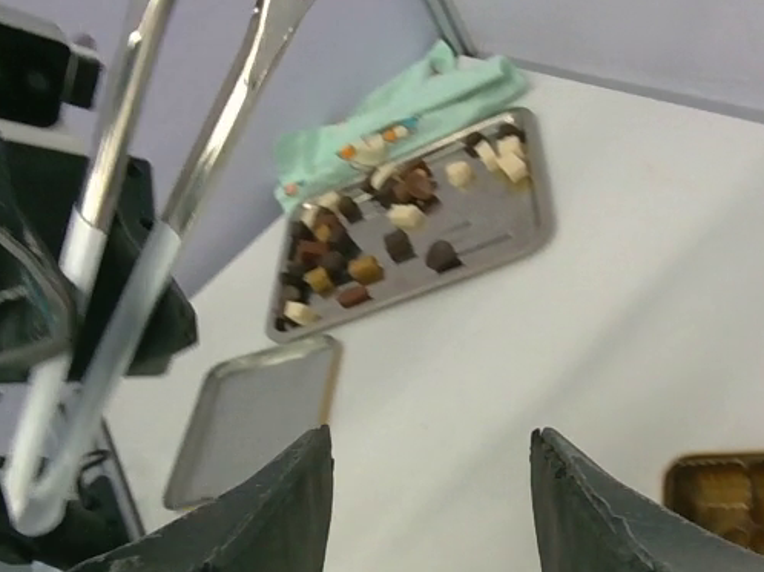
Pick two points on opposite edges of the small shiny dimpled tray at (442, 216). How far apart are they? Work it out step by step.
Physical size ≈ 33.6 cm
Edge pixels: (275, 283), (544, 171)
Size in the image = √((544 - 275)² + (283 - 171)²) = 291 px
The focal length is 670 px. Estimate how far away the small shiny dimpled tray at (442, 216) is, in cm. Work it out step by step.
Distance from the camera = focal length · physical size / size in the image = 670 · 33.6 / 291 = 77.4 cm
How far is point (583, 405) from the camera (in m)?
0.524
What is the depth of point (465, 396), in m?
0.586
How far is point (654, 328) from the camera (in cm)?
53.5
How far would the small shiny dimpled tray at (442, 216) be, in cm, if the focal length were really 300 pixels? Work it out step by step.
Distance from the camera = focal length · physical size / size in the image = 300 · 33.6 / 291 = 34.6 cm
